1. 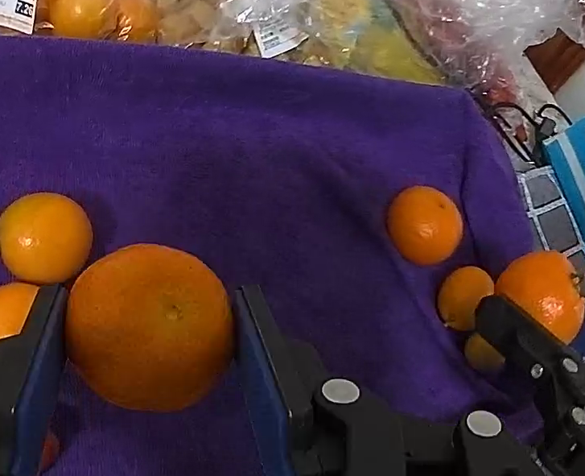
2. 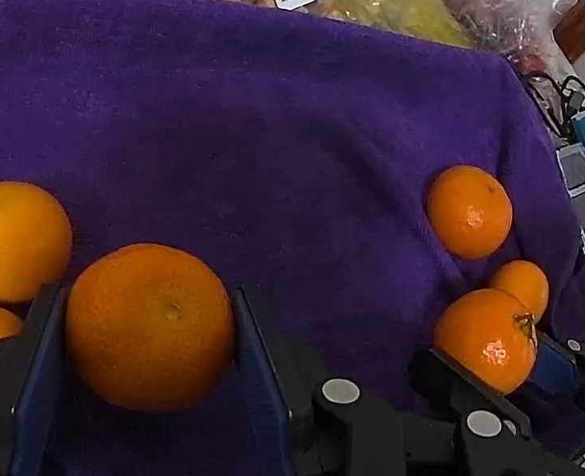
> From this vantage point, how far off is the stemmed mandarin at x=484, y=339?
170 millimeters
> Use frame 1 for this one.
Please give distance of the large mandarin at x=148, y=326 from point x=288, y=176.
162 millimeters
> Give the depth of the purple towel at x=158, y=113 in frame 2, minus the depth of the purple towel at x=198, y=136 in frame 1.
-59 millimeters
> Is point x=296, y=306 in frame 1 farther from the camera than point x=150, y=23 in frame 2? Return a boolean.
true
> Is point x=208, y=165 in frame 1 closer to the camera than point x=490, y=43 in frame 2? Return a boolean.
true
